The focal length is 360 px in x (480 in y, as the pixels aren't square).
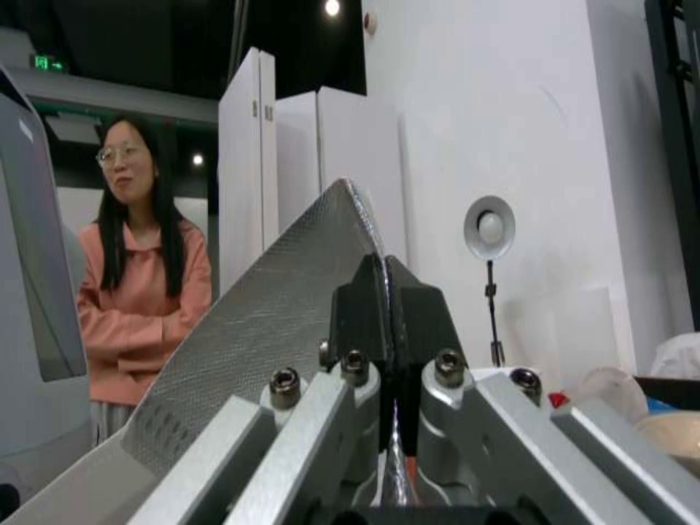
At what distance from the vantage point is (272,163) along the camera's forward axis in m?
1.33

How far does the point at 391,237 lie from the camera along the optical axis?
166.3 cm

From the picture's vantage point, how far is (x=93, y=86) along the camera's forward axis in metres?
3.63

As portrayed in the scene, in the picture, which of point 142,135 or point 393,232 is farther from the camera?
point 393,232

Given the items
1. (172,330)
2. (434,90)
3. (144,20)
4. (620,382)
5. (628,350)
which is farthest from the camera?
(144,20)

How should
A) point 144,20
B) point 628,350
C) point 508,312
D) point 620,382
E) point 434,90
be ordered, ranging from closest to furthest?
point 620,382 < point 628,350 < point 508,312 < point 434,90 < point 144,20

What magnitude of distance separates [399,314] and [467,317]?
4.386ft

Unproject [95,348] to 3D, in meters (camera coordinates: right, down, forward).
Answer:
(-0.681, 0.164, 0.940)

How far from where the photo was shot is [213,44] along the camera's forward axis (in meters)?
3.90

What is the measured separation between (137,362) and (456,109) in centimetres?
128.4

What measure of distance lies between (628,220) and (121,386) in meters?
1.38

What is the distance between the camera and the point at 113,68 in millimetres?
4025

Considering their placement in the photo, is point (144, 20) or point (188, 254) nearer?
point (188, 254)

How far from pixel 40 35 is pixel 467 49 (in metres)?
4.28

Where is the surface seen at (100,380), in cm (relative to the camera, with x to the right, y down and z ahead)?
(-68.6, 23.3, 96.8)

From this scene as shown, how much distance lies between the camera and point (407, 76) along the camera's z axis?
5.672 feet

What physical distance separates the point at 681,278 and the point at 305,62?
4110mm

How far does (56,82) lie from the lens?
3509mm

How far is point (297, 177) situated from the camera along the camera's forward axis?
1554mm

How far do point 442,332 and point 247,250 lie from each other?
128.6 centimetres

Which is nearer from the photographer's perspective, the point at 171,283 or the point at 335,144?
the point at 171,283

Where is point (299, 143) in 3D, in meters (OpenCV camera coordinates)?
(-0.231, -0.405, 1.568)

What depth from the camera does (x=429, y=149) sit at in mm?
1571
